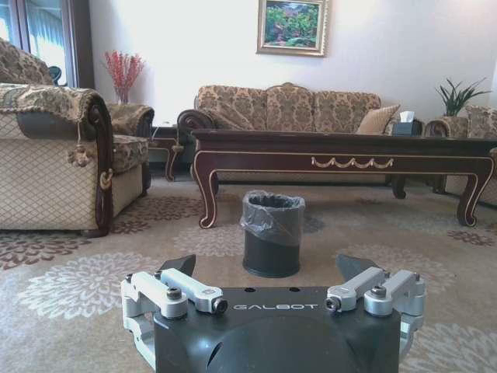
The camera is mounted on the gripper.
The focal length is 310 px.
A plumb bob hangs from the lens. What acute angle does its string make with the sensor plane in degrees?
11
